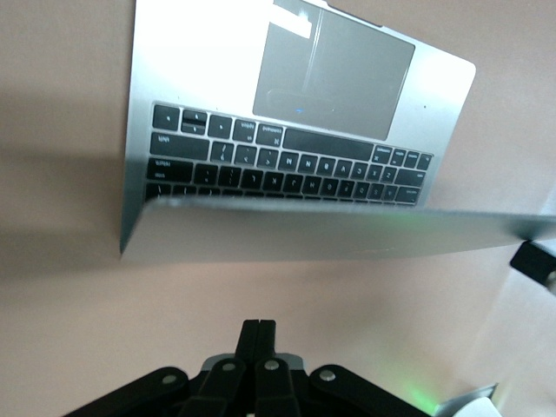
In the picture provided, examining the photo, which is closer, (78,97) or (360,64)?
(78,97)

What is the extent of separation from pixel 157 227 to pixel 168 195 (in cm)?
8.7

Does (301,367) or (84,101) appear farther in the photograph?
(84,101)

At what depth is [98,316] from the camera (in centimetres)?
27.3

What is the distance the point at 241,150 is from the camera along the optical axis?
261 millimetres

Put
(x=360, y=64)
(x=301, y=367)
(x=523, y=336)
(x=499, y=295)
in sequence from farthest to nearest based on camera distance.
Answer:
(x=523, y=336) > (x=499, y=295) > (x=360, y=64) > (x=301, y=367)

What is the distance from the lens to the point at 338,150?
299 millimetres

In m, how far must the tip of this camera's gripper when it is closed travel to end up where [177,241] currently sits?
0.083

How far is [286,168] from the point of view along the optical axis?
0.284 metres

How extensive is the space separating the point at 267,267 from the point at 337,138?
0.447ft

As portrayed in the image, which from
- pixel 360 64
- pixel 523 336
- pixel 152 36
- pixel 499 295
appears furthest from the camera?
pixel 523 336

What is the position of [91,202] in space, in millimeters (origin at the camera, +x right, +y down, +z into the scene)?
(-134, -7, 237)

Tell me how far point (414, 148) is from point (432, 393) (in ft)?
1.562

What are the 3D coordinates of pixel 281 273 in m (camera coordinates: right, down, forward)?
(0.001, 0.061, 0.335)

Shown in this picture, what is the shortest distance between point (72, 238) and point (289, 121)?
0.603 ft

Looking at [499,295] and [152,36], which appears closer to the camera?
[152,36]

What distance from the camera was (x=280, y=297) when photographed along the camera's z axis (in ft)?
1.139

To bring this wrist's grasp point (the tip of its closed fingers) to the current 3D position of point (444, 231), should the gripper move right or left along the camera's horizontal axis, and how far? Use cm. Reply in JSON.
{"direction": "right", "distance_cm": 13.8}

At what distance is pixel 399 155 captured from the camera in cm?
33.0

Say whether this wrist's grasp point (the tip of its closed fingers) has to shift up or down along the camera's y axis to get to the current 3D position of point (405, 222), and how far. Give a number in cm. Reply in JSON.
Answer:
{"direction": "up", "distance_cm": 5.5}

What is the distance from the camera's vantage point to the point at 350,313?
0.405 meters

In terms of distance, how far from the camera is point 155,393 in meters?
0.102

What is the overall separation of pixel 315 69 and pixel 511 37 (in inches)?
8.97

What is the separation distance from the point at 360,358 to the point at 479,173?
281mm

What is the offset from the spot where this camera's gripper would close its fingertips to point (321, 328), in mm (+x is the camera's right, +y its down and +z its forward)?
(57, 74, 229)

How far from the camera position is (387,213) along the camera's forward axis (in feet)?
0.626

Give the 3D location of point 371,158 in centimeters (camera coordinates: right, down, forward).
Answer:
(8.6, -5.1, 31.7)
